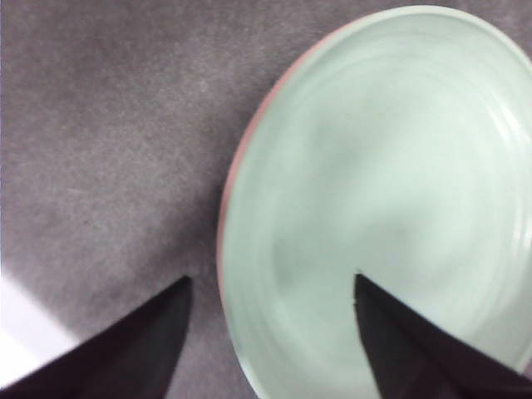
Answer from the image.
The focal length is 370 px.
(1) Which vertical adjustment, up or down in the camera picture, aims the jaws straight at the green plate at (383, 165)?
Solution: Up.
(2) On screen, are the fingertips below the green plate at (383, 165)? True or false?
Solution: True.
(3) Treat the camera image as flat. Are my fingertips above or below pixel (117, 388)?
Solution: Above.
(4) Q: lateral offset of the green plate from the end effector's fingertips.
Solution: 6 centimetres right.
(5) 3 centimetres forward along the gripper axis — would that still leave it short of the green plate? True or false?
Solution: True.
